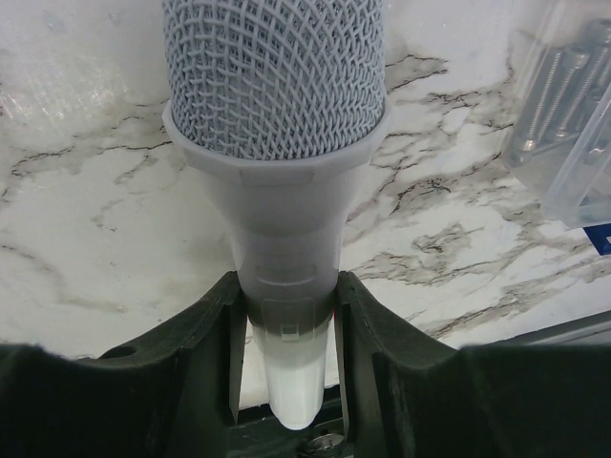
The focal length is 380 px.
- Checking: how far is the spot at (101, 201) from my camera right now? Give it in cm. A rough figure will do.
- Roughly 12 centimeters from the viewpoint.
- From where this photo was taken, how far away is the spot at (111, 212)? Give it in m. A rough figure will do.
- Estimated at 0.13 meters.
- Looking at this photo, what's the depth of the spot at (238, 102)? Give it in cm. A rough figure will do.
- I'd say 6 centimeters.
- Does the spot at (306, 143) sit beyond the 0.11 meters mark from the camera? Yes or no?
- no
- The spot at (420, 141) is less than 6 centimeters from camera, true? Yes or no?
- no
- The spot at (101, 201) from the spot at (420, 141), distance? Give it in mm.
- About 113 millimeters apart.
